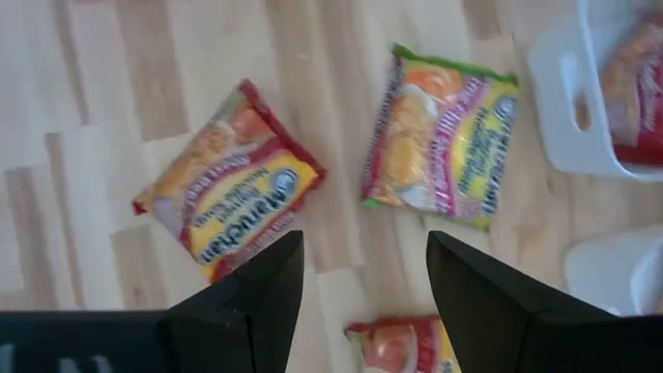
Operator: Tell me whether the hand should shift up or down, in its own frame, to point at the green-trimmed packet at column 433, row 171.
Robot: Down
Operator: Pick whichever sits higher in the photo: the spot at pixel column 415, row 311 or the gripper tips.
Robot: The gripper tips
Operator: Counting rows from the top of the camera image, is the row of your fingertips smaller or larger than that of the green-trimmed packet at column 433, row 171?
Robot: Larger
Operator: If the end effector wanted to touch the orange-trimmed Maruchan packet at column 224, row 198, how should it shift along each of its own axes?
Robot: Left 98 mm, then down 43 mm, then forward 145 mm
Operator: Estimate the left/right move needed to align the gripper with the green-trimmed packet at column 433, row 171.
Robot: Right 66 mm
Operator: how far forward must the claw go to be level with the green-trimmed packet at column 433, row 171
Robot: 159 mm
